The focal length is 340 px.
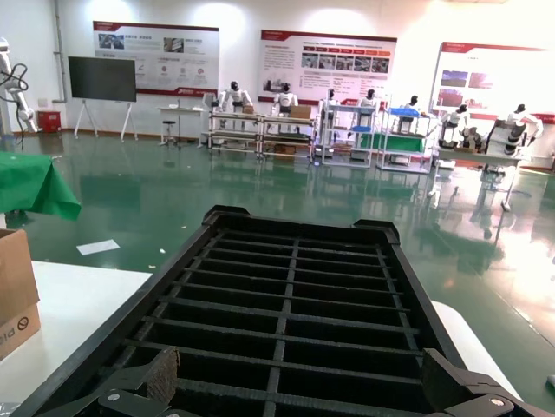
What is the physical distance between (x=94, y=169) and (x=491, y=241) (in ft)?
16.114

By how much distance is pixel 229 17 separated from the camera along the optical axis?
6.165 metres

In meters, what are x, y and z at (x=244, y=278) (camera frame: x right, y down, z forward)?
(-0.047, 0.093, 0.467)

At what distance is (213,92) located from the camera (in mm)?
6497

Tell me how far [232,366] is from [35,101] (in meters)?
7.823

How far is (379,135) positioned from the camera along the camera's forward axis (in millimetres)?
5823

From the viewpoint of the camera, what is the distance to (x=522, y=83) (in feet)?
18.925

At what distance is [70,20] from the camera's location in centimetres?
644.8

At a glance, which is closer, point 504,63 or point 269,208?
point 269,208

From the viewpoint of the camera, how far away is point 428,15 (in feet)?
18.951

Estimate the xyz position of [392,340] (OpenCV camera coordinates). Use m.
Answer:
(0.127, 0.145, 0.379)

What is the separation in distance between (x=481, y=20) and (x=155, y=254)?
6471mm

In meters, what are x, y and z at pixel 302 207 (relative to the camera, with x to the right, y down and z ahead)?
(0.251, -0.038, 3.746)

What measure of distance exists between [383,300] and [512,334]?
1.951 metres

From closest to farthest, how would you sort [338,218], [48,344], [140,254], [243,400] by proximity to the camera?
[243,400] < [48,344] < [140,254] < [338,218]

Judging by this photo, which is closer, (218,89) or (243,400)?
(243,400)

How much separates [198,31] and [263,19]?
123.4 cm

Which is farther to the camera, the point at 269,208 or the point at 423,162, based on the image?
the point at 423,162

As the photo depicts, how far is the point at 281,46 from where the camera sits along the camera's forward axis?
20.253ft

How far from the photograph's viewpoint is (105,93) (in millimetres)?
6355

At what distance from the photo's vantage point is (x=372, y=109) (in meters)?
5.751

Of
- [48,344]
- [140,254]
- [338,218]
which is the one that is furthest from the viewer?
[338,218]

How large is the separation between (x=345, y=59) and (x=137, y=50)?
3944mm
